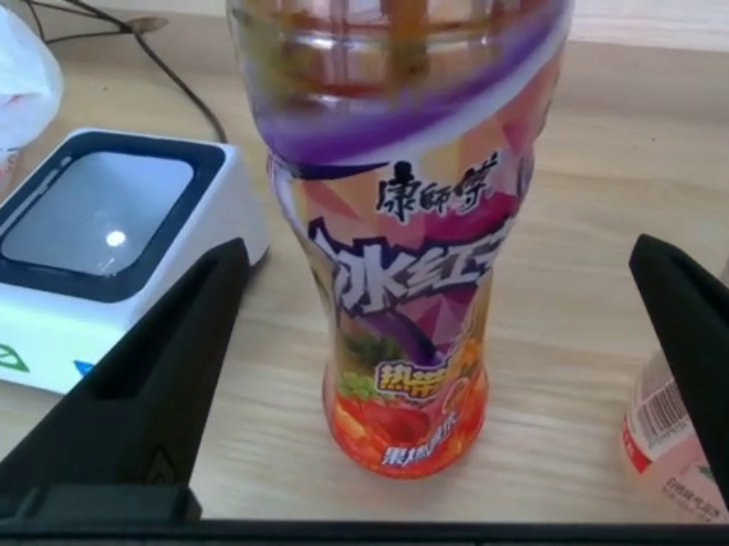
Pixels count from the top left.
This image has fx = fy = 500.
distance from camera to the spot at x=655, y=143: 31.8 cm
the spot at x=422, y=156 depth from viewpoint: 8.1 cm
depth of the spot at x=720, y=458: 8.2 cm
